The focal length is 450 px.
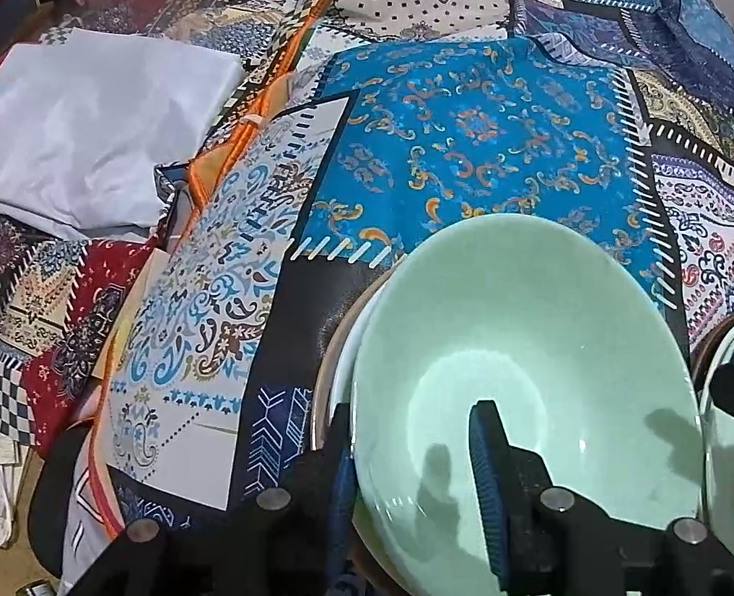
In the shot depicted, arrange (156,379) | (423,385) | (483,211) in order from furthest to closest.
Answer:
1. (483,211)
2. (156,379)
3. (423,385)

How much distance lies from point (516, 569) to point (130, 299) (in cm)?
30.4

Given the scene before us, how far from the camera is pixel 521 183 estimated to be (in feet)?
0.813

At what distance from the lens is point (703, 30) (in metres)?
0.475

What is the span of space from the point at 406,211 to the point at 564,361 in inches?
4.47

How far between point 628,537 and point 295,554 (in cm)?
6.0

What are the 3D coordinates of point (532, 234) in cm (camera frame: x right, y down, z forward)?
(5.4, -2.1, 13.7)

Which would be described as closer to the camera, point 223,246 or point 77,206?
point 223,246

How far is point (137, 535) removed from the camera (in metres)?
0.067

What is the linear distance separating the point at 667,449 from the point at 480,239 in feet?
0.339

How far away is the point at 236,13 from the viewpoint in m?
0.558

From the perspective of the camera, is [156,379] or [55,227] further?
[55,227]

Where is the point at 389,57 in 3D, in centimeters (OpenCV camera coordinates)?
(1.2, -17.7, 29.3)

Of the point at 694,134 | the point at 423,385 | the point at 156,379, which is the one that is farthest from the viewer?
the point at 694,134

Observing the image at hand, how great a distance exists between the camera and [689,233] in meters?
0.225

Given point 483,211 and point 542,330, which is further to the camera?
point 483,211

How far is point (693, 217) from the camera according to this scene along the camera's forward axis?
0.777ft

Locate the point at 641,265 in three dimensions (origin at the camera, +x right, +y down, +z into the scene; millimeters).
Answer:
(156, -19, 219)

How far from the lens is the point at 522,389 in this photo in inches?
5.87

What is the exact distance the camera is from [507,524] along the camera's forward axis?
6.9cm

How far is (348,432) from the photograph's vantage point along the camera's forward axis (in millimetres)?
98

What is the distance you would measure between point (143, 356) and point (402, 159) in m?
0.180

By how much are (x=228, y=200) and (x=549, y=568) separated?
0.271m
